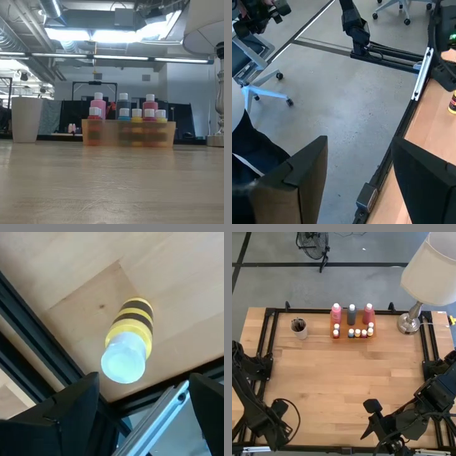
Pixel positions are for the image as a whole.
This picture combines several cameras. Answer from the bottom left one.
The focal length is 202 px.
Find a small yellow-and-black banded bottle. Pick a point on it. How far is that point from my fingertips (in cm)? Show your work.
Where the fingertips would meet: pixel (143, 381), depth: about 11.0 cm
Small yellow-and-black banded bottle: pixel (127, 343), depth: about 12.1 cm
Ahead = object depth - fingertip depth = 12.1 - 11.0 = 1.1 cm
Right of the fingertips: about -0.8 cm
Down from the fingertips: about -2.0 cm
Total distance = sqrt(ahead^2 + right^2 + down^2) = sqrt(1.1^2 + (-0.8)^2 + (-2.0)^2) = 2.4 cm
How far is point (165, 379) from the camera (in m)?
0.24
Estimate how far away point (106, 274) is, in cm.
19.2
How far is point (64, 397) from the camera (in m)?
0.07
